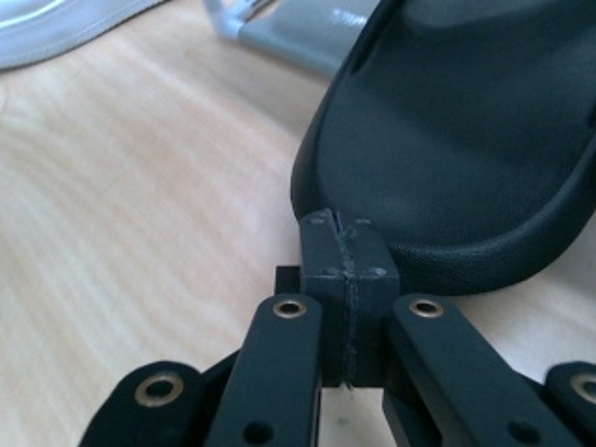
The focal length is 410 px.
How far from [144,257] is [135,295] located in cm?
1.7

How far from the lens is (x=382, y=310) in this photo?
0.256ft

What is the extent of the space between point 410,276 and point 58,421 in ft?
0.431

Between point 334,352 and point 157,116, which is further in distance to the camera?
point 157,116

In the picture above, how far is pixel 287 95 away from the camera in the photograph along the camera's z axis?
210 millimetres

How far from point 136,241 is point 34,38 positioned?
0.663 feet

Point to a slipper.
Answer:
(483, 140)

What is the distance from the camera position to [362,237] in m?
0.092

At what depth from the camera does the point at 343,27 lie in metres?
0.222

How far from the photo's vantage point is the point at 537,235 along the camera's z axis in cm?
9.3

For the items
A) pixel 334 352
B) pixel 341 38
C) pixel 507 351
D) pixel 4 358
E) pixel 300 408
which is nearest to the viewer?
pixel 300 408

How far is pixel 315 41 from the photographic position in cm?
22.0

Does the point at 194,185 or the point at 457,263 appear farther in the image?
the point at 194,185

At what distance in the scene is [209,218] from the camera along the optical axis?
176 mm

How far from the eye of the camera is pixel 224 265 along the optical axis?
0.529ft

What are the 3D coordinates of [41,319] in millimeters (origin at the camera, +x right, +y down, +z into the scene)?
(-105, 39, 166)

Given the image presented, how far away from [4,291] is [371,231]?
172mm

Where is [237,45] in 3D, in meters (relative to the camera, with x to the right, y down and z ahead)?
(-0.037, -0.108, 0.246)
